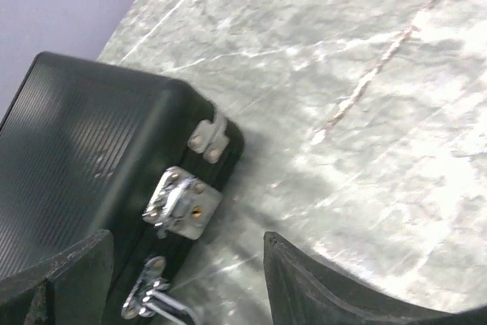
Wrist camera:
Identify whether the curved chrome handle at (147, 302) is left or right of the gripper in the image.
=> left
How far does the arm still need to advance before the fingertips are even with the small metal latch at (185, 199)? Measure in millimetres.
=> roughly 25 mm
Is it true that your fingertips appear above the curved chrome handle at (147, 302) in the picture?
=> yes
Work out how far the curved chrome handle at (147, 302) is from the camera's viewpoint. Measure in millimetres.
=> roughly 168 mm
